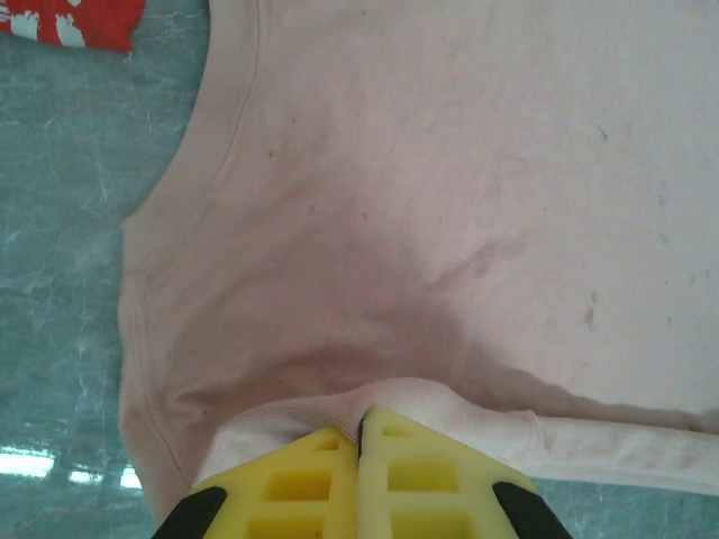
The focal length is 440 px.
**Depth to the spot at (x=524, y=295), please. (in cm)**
30.4 centimeters

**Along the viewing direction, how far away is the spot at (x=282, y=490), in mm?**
71 millimeters

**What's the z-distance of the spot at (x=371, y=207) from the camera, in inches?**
10.1 inches

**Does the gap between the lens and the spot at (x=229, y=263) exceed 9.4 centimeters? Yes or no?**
Yes

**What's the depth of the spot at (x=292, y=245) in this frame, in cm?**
24.3 centimeters

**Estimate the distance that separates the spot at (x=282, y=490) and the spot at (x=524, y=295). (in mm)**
266 millimeters

